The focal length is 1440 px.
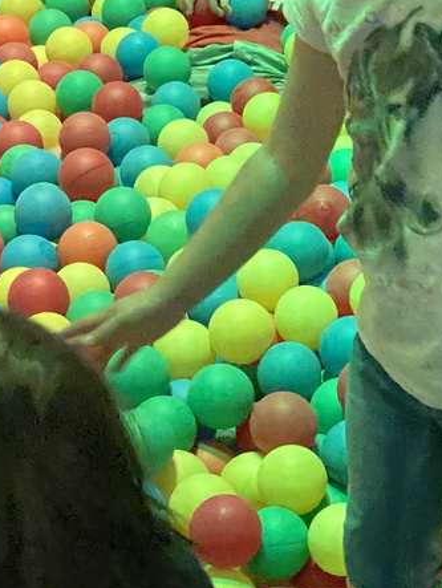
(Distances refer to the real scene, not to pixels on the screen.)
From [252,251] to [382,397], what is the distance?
0.16 meters

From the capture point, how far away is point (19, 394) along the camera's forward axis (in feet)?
2.76

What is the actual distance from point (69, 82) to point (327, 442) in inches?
35.5

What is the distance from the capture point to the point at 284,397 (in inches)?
65.1

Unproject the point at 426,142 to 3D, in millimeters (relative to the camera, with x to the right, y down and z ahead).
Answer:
(139, -102, 975)

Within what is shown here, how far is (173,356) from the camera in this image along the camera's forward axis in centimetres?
176

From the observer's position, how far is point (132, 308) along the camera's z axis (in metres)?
1.14

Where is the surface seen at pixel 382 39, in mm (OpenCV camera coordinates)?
(111, -175, 985)

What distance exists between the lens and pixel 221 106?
2294 millimetres

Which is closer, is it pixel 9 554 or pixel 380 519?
pixel 9 554

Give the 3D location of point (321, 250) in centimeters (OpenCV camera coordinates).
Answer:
(13, -6, 186)

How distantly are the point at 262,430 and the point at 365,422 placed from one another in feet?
1.71

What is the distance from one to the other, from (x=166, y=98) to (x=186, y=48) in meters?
0.23

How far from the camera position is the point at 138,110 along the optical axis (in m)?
2.26

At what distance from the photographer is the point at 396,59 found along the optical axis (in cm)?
98

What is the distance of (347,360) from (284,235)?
0.71 ft

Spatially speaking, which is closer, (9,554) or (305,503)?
(9,554)

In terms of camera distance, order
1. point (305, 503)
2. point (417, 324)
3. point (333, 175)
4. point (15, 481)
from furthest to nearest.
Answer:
point (333, 175) → point (305, 503) → point (417, 324) → point (15, 481)

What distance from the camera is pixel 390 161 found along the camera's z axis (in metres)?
1.00

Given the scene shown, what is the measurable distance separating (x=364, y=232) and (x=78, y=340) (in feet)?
0.82

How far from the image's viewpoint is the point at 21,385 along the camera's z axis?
84 cm

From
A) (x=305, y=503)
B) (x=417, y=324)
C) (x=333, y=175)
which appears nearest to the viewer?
(x=417, y=324)

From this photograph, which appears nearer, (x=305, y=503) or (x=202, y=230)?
(x=202, y=230)
